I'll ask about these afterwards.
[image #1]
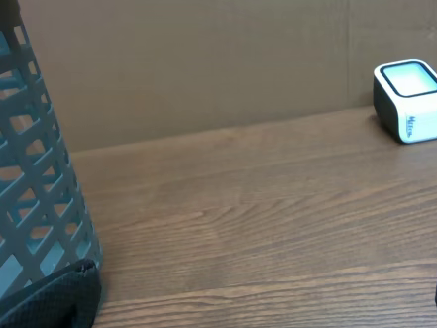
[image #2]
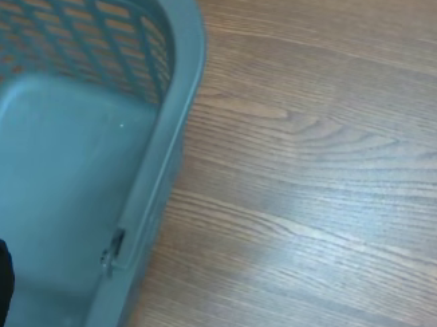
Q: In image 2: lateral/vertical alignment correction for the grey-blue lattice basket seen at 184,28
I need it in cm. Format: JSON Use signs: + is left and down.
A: {"left_cm": 2.7, "down_cm": -0.4}
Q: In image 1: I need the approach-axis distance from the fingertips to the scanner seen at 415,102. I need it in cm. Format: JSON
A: {"estimate_cm": 37.6}
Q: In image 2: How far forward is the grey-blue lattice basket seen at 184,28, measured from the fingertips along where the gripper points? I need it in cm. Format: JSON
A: {"estimate_cm": 17.2}
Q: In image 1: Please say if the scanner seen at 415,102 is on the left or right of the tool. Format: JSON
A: {"estimate": "right"}
